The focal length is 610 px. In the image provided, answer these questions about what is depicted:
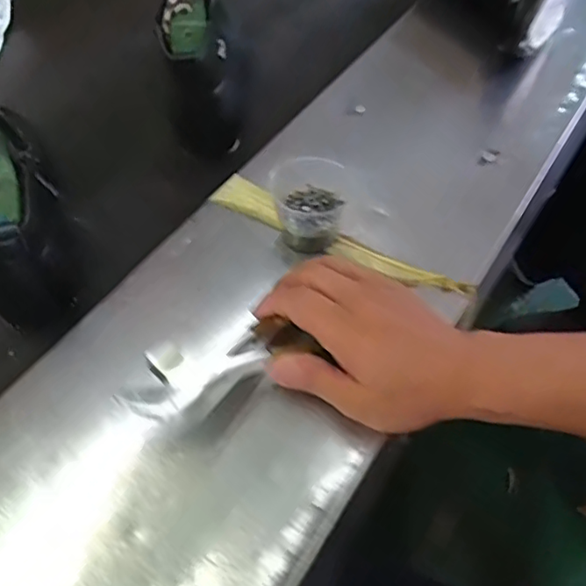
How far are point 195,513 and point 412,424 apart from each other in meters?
0.140

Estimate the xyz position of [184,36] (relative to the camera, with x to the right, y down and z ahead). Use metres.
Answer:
(-0.095, -0.225, 0.538)

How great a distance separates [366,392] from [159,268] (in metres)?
0.190

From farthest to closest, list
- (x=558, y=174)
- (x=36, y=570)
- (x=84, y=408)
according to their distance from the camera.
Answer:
(x=558, y=174) → (x=84, y=408) → (x=36, y=570)

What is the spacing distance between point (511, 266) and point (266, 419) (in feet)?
3.060

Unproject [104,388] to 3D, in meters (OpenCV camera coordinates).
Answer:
(-0.125, 0.063, 0.407)

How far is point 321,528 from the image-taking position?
351mm

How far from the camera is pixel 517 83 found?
2.041 ft

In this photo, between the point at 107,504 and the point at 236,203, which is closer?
the point at 107,504

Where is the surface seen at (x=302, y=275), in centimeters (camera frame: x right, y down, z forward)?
(0.6, -1.1, 40.2)

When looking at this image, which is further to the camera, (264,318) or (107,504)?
(264,318)

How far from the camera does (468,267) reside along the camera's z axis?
2.082ft

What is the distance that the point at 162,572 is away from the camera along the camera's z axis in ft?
1.121

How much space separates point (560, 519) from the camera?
991 millimetres

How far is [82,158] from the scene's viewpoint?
2.072ft

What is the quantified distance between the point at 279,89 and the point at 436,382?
19.16 inches

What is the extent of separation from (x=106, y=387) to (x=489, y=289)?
0.997 meters

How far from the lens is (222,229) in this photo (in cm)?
48.9

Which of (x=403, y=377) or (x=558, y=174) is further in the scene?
(x=558, y=174)

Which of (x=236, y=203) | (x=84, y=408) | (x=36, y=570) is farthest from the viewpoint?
(x=236, y=203)

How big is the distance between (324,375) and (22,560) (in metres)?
0.200

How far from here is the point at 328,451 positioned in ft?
1.240

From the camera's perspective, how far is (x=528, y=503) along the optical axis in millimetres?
1002
